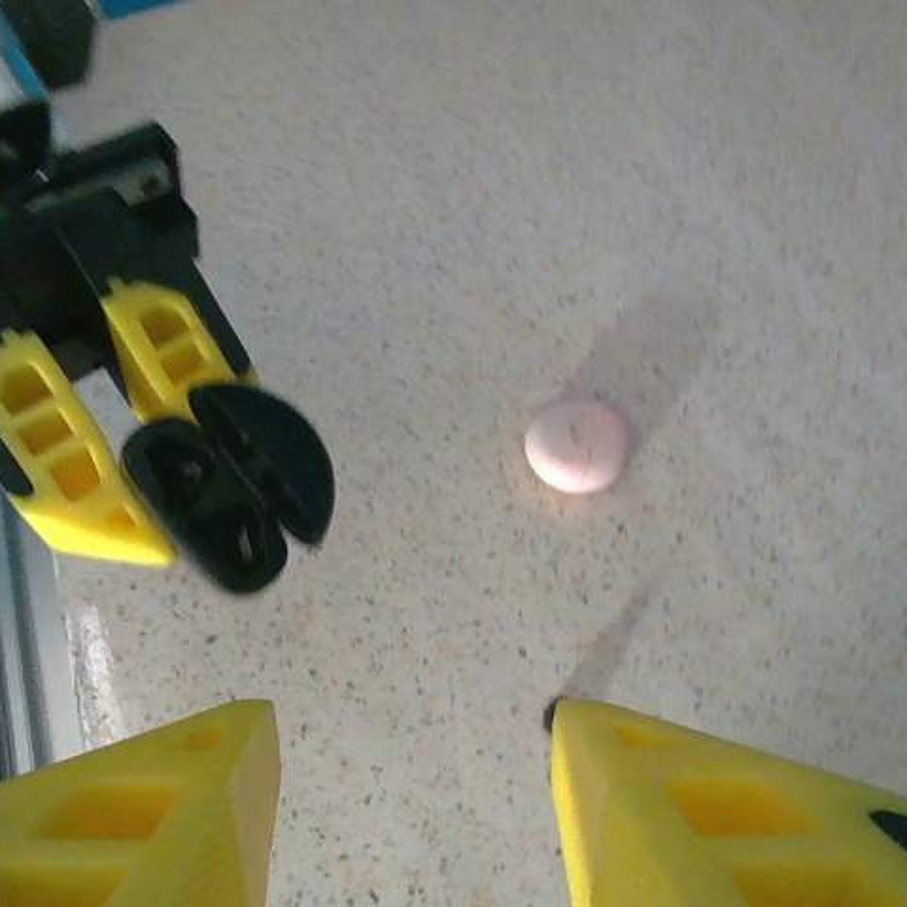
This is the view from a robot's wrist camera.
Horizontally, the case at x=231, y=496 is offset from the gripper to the left.
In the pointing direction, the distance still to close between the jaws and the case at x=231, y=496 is 8.4cm.
